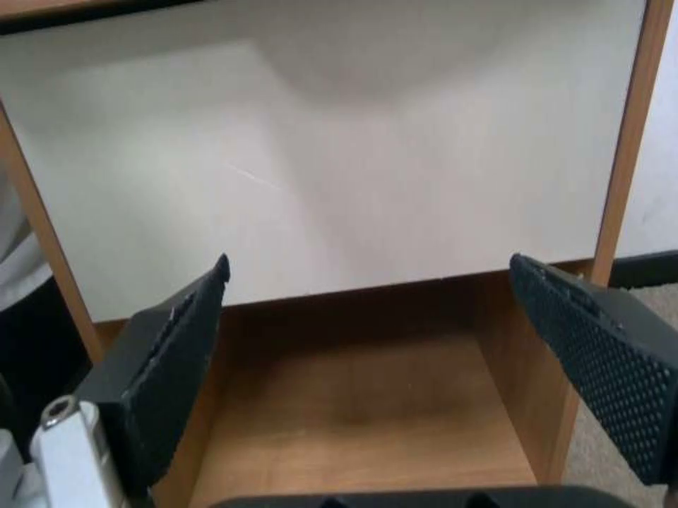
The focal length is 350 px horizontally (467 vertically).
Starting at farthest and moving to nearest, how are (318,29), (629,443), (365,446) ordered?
(365,446), (318,29), (629,443)

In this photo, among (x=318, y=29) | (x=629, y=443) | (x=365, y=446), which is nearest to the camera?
(x=629, y=443)

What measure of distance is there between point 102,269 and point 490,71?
273 millimetres

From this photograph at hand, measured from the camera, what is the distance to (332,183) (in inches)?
8.64

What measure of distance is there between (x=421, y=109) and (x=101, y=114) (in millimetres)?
191

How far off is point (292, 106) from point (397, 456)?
31.2cm

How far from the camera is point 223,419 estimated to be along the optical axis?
17.62 inches

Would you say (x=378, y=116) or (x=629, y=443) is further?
(x=378, y=116)

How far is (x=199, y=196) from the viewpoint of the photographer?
22.1 centimetres

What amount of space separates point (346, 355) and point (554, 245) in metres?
0.317

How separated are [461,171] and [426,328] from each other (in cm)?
32.3

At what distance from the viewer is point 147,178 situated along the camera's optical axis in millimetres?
217

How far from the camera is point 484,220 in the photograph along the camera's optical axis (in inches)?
9.05

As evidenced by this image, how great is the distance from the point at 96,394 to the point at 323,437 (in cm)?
37.4

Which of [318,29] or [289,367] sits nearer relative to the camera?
[318,29]

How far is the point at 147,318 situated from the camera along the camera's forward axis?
90 mm

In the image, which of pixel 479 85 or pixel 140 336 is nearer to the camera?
pixel 140 336

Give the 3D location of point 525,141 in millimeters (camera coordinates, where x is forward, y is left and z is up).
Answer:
(212, -115, 53)

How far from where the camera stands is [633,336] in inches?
2.95

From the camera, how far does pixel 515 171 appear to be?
219mm

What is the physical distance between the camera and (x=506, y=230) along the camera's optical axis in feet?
0.763

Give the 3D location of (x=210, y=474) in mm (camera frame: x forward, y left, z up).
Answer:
(398, 151, -192)

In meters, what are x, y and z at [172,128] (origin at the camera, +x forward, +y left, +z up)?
(0.206, 0.100, 0.058)
